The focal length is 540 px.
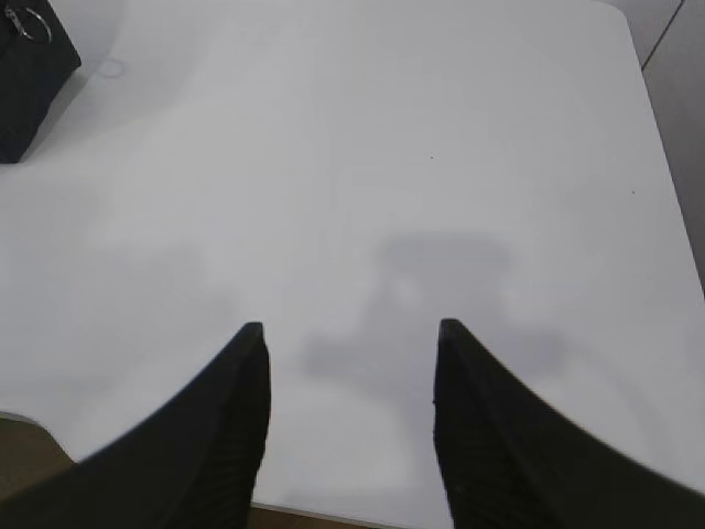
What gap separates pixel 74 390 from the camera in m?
0.35

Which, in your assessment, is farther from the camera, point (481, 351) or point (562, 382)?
point (562, 382)

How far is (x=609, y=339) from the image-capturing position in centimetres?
39.6

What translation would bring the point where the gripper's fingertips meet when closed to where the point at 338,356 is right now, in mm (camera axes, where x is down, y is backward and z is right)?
(52, -252, -10)

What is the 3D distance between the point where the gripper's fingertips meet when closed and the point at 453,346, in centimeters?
2.8

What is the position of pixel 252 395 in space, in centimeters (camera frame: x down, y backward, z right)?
(2.8, -10.1, -1.9)

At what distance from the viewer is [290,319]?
387 mm

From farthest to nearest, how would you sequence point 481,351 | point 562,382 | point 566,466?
point 562,382, point 481,351, point 566,466

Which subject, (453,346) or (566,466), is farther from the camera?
(453,346)

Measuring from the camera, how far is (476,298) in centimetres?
40.8

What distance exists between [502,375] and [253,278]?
327 mm

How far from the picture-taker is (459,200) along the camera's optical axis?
1.522 ft

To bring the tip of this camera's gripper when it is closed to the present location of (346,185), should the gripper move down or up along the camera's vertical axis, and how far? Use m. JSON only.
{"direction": "up", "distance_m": 0.076}

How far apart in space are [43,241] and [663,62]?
75.2cm

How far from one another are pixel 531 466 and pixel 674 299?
1.374 ft

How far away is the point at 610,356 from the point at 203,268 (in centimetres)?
30.3

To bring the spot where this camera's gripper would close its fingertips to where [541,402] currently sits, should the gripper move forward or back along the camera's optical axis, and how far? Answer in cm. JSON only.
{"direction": "back", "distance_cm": 3.6}

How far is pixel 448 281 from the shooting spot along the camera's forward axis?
0.41m

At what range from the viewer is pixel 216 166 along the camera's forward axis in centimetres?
46.4

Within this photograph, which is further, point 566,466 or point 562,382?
point 562,382

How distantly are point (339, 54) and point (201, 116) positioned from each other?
0.16 meters

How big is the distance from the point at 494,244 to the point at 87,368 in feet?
1.02

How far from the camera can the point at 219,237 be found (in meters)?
0.42

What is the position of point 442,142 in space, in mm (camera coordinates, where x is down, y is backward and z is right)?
(-95, -503, 81)

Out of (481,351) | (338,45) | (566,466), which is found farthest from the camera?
(338,45)

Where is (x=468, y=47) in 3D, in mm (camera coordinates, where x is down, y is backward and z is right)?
(-214, -590, 123)

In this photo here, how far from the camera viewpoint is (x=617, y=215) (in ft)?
1.53
